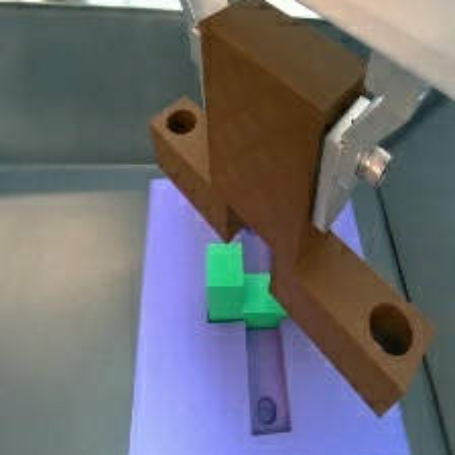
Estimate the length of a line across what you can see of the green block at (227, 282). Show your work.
Actual size: about 2.8 cm
Opposite edges: (208, 282), (242, 282)
Size in pixels = 242 - 208 = 34 px
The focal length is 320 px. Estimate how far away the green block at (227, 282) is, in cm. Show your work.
Depth = focal length * actual size / size in pixels = 320 * 2.8 / 34 = 26.4 cm
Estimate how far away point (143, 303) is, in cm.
29.6
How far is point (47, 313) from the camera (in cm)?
33.6
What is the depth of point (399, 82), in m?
0.088
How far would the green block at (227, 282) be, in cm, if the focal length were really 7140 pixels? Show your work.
Depth = focal length * actual size / size in pixels = 7140 * 2.8 / 34 = 588.0 cm
